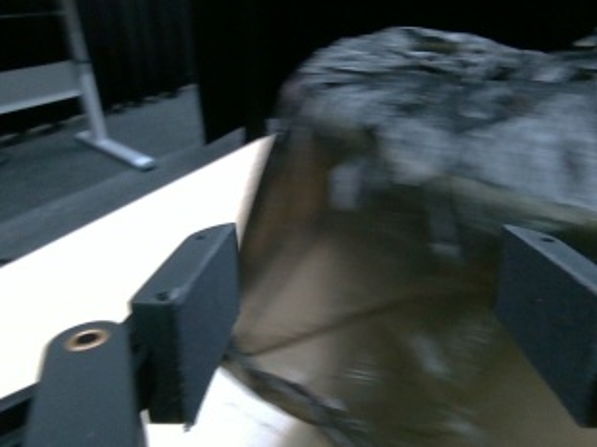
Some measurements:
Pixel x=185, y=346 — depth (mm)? 70 millimeters
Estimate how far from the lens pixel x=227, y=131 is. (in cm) 173.5 centimeters
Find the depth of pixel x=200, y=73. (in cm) 151.5 centimeters
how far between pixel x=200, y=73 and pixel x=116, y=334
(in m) 1.585 meters
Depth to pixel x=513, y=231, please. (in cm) 9.1 centimeters
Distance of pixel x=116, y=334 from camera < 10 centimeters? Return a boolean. true
